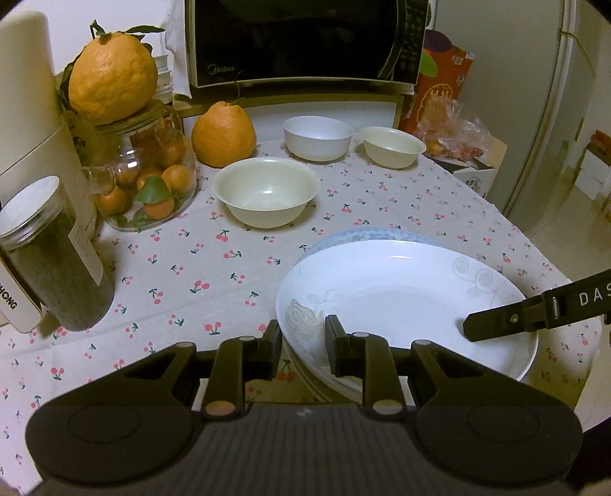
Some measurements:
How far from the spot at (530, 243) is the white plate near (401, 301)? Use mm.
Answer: 293 millimeters.
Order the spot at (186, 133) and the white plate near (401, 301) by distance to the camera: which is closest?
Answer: The white plate near (401, 301).
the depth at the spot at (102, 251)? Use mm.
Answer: 254 millimeters.
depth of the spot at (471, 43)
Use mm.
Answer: 575 millimeters.
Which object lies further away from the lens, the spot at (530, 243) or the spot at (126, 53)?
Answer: The spot at (530, 243).
